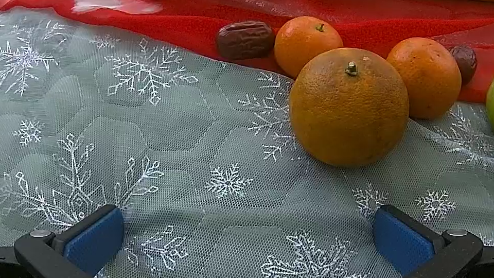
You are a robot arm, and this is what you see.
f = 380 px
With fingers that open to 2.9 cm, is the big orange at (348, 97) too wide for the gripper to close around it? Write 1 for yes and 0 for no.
1
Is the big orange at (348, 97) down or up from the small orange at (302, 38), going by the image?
down
